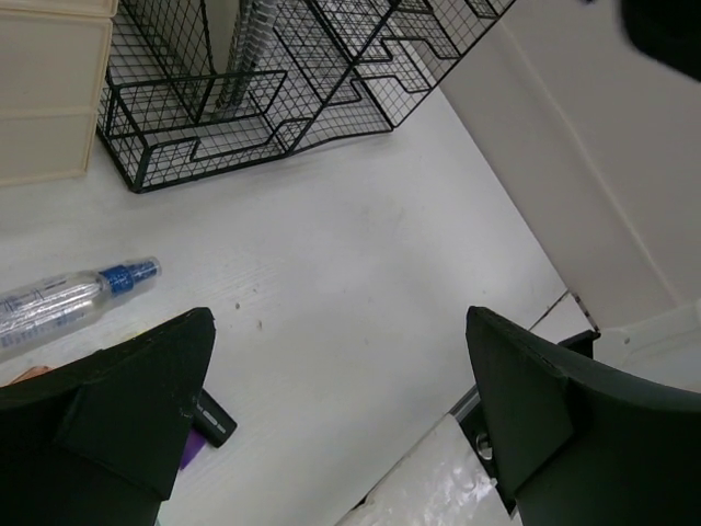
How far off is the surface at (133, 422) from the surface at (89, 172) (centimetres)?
34.2
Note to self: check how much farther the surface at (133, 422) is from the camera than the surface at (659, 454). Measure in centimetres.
4.1
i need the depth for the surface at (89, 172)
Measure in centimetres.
36.5
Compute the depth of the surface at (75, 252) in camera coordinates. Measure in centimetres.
33.3
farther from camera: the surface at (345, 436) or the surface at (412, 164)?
surface at (412, 164)
